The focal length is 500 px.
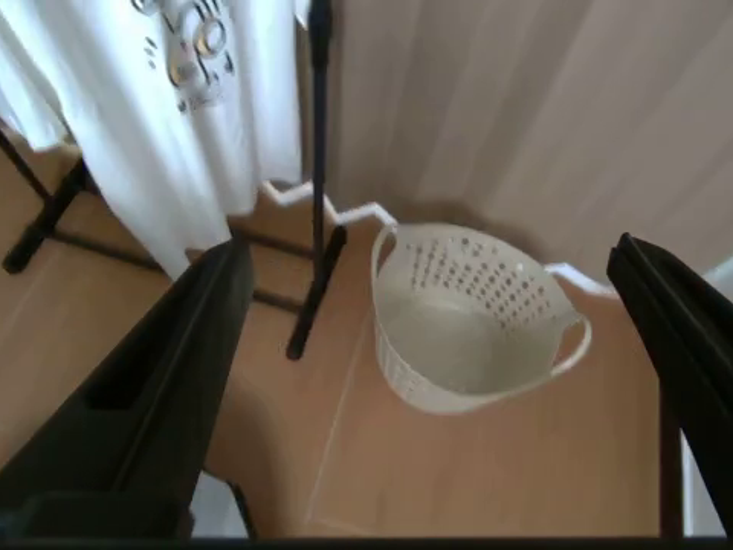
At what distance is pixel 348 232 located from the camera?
1357 mm

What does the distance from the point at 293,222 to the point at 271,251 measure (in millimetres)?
108

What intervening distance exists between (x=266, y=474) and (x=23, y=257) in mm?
781

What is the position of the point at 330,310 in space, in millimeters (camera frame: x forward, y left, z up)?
(1252, 86, -92)

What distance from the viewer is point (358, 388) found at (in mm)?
1173

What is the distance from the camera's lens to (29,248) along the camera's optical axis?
122.6 centimetres

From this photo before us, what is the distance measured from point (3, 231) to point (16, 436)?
51.1cm

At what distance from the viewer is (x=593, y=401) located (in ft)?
3.999

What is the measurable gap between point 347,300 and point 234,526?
0.599 metres

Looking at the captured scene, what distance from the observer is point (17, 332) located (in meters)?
1.142

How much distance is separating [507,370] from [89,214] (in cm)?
113.4

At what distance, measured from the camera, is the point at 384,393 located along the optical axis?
1176 millimetres

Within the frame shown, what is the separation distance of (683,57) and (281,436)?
1.059m

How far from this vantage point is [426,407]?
3.726 ft

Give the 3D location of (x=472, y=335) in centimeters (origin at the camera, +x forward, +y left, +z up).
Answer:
(125.0, -27.8, -15.6)

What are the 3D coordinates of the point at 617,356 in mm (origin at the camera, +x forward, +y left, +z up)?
(1280, -686, -223)

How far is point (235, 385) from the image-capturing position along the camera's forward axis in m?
1.153

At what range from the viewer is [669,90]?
80.3 centimetres
